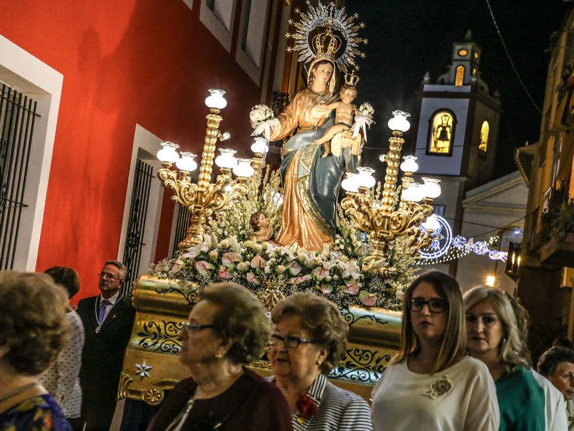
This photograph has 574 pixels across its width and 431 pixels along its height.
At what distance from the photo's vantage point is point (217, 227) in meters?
8.85

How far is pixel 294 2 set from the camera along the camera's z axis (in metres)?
17.9

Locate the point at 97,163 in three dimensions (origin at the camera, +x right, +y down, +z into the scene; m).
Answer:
(-2.07, -0.57, 9.78)

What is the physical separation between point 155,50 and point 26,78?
12.1 ft

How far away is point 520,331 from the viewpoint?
4.46 meters

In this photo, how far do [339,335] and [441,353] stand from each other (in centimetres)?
55

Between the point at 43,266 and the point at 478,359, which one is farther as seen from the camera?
the point at 43,266

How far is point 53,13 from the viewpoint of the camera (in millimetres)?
8388

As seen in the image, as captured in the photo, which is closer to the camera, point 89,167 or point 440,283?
point 440,283

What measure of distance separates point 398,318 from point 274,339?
3.94 m

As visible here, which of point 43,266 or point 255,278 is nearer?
point 255,278

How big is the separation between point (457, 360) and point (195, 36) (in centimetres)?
960

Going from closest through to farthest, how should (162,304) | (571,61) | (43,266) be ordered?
(162,304) < (43,266) < (571,61)

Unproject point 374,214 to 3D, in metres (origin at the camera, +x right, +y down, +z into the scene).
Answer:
(0.84, -0.01, 8.59)

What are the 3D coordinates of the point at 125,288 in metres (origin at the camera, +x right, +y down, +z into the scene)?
(-2.02, 0.91, 11.25)

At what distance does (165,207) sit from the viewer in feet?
40.5

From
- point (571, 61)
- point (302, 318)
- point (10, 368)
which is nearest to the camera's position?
point (10, 368)

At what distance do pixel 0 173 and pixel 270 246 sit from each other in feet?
8.10

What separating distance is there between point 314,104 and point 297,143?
0.47 meters

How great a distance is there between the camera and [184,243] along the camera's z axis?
8388mm

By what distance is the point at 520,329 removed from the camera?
4478 mm

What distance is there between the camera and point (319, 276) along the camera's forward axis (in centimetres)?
745

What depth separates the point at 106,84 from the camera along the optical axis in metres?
9.89
